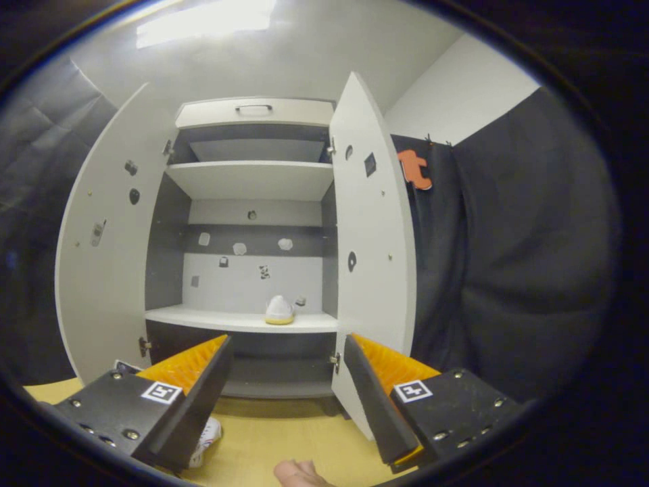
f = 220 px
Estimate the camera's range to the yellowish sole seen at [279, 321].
About 17.5 inches.

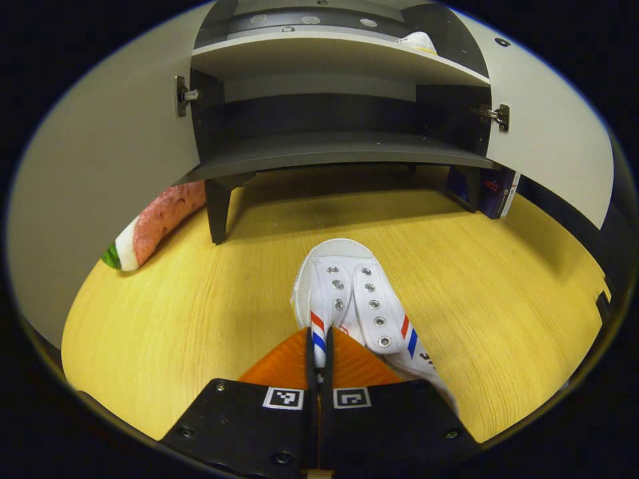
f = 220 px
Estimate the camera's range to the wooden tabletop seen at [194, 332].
About 6.4 inches.

